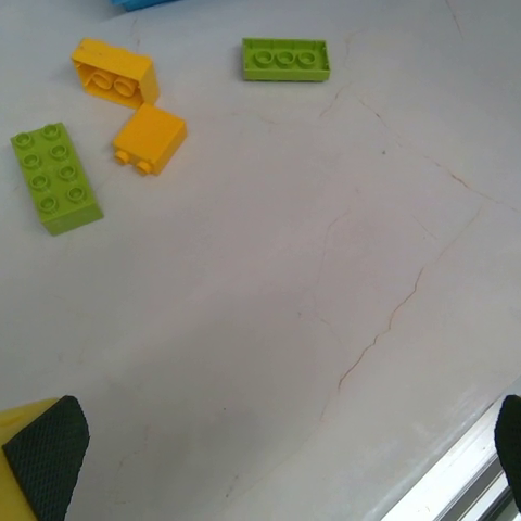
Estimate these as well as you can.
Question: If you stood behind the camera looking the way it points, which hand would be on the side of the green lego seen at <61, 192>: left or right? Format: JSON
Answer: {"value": "left"}

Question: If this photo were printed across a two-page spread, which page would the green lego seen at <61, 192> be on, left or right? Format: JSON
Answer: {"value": "left"}

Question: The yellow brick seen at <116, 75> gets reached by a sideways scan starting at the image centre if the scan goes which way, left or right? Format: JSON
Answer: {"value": "left"}

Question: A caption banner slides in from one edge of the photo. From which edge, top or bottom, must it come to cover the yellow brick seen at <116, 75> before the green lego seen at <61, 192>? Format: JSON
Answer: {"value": "top"}

